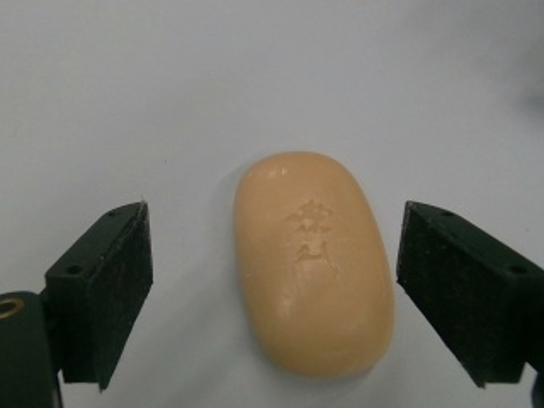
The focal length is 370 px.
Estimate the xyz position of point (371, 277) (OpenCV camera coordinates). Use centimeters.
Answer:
(3.5, 2.6, 13.5)

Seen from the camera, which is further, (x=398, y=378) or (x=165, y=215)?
(x=165, y=215)

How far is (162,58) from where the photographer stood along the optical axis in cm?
20.8

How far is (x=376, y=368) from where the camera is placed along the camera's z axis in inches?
5.64

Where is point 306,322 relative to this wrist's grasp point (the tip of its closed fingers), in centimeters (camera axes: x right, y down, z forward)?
(1.3, 3.3, 1.3)

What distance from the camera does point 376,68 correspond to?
0.717 feet

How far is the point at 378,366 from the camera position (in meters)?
0.144

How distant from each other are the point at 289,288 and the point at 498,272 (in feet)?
0.232

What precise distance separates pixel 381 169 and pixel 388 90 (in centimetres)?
5.3

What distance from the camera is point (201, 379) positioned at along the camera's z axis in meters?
0.134

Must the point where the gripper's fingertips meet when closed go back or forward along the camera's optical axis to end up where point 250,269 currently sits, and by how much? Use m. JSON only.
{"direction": "forward", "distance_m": 0.024}

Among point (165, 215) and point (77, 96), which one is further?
point (77, 96)

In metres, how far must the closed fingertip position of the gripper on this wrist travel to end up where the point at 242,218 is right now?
0.035

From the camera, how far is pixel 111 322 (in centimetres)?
7.1

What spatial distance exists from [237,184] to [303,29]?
118mm

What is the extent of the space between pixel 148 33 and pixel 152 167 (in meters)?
0.097

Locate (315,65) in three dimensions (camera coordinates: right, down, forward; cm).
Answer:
(2.4, -8.0, 21.5)

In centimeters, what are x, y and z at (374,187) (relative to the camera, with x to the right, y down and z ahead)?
(4.8, -0.8, 18.1)

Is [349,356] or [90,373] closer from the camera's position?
[90,373]

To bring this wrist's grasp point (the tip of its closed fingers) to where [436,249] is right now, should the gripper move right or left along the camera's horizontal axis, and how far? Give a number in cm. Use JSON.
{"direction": "right", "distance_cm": 3.9}

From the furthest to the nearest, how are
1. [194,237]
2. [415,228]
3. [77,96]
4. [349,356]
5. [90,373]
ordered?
[77,96] → [194,237] → [349,356] → [415,228] → [90,373]

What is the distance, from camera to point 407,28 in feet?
0.780

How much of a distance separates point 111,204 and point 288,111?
102mm

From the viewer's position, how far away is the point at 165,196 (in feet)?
0.550

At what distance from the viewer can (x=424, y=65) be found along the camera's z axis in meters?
0.223

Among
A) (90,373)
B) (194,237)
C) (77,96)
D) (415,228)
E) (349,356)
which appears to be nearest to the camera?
(90,373)

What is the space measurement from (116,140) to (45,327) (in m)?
0.139
